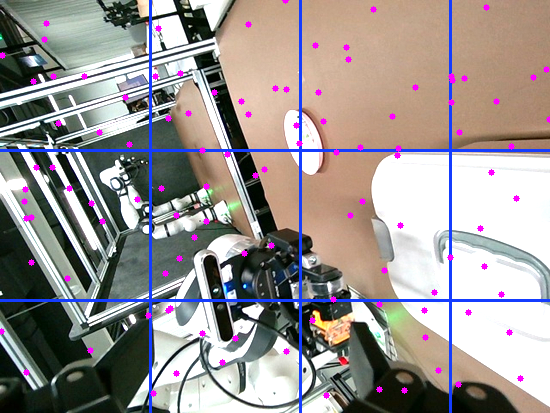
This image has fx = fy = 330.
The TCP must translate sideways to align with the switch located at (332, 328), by 0.067 m right.
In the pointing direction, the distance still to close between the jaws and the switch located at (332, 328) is 0.157 m.
